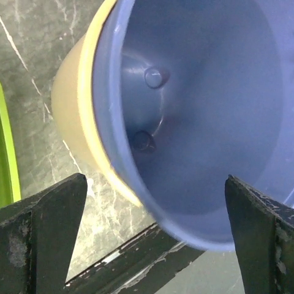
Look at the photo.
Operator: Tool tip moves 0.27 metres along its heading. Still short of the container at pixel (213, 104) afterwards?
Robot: no
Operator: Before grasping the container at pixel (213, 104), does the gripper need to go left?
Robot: no
